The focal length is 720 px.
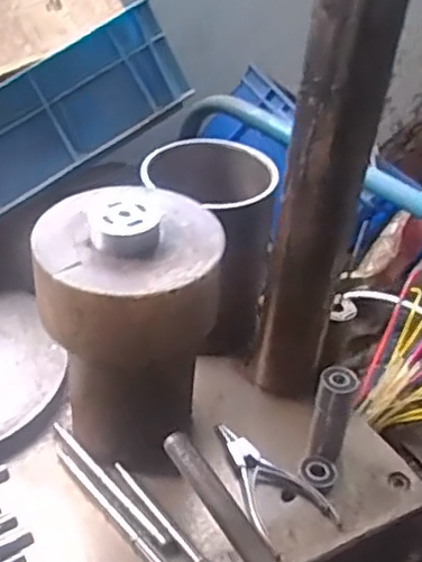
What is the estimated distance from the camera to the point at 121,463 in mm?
627

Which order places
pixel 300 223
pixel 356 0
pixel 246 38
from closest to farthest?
pixel 356 0 → pixel 300 223 → pixel 246 38

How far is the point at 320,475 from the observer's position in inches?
25.61

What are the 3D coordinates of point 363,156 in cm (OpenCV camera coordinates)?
(11.5, -9.5, 58.4)

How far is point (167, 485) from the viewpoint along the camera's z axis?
2.040 feet

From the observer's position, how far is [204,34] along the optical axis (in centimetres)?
124.2

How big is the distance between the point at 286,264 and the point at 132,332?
0.196 metres

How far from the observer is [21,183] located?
77.5 cm

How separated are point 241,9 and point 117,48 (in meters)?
0.484

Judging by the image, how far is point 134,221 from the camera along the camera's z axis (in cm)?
53.5

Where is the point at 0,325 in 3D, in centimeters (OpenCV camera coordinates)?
(-22.6, 4.8, 74.3)

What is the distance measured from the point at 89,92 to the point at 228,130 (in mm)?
282

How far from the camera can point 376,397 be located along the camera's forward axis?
0.810 meters

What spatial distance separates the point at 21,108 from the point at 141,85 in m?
0.134

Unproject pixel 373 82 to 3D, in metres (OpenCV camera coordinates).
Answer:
(0.114, -0.142, 0.549)

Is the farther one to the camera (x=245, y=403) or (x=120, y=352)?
(x=245, y=403)

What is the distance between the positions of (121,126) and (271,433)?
371mm

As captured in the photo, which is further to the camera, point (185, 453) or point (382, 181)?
point (382, 181)

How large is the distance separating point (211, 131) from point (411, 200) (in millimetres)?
308

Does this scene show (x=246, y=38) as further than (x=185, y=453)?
Yes

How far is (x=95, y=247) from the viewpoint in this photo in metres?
0.536

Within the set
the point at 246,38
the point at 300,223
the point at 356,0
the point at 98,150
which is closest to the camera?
the point at 356,0

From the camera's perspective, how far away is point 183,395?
2.098ft
